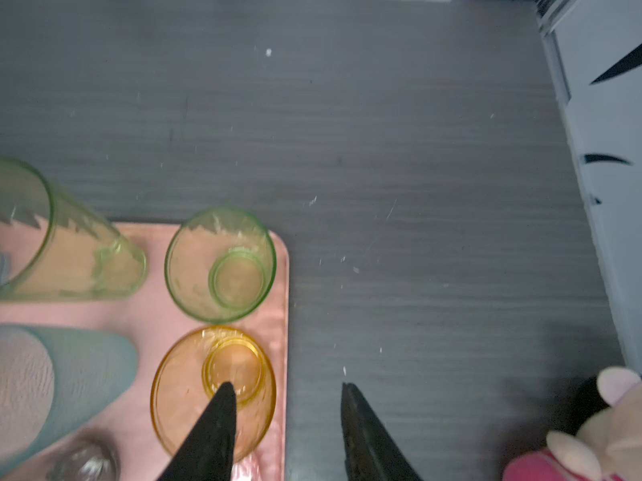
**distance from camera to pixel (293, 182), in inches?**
12.7 in

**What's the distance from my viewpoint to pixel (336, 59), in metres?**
0.375 m

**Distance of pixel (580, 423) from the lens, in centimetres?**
28.0 cm

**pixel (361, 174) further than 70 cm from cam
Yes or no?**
no

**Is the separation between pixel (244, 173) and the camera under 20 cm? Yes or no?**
no

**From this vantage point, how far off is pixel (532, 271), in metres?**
0.331 m

